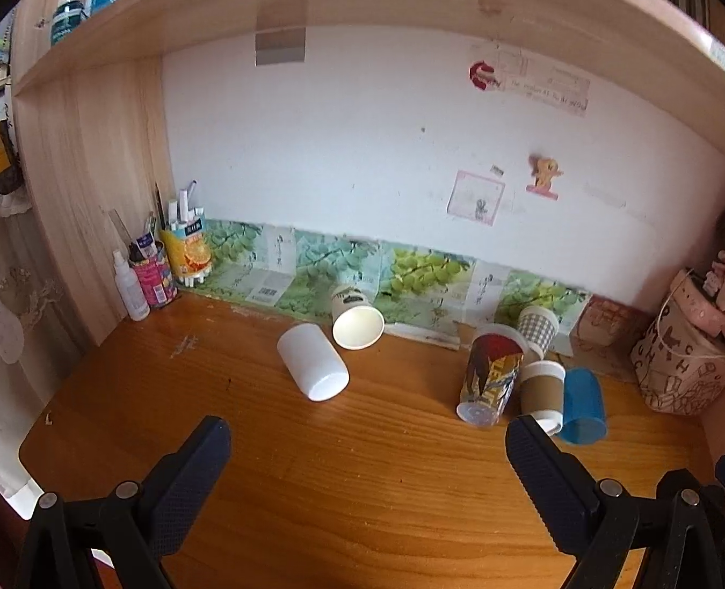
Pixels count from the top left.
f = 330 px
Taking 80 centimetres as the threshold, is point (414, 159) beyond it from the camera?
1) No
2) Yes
1
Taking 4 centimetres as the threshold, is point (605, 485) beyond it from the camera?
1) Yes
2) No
1
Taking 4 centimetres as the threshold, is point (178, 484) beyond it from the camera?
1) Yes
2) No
1
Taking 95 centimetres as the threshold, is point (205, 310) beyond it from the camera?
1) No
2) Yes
1
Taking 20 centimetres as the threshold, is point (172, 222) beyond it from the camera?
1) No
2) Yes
2
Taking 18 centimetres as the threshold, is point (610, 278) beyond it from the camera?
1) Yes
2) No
1
